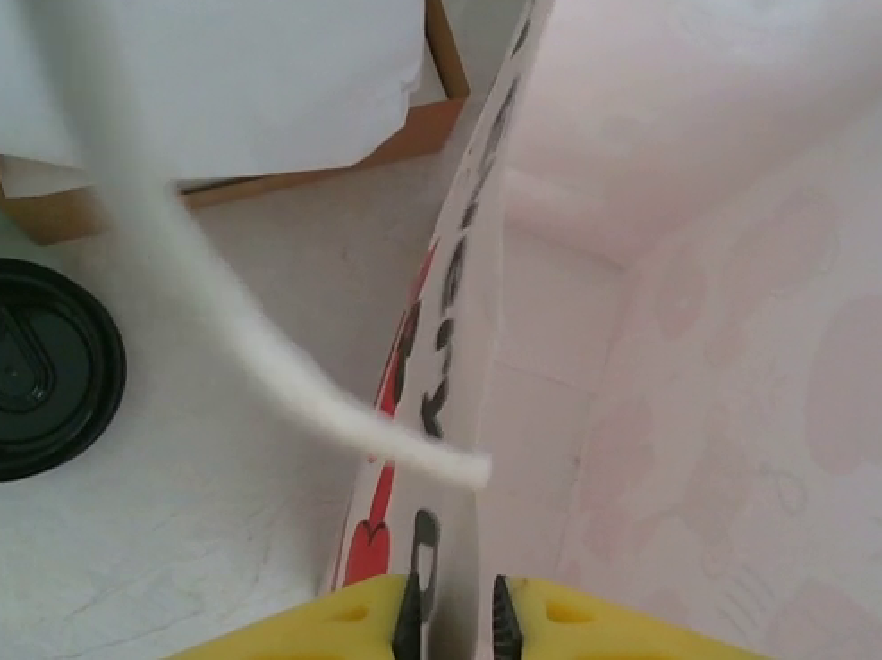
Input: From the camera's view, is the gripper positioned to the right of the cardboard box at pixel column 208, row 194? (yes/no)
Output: yes
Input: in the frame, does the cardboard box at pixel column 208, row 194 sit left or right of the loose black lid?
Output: right
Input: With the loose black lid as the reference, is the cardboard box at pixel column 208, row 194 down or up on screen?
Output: up
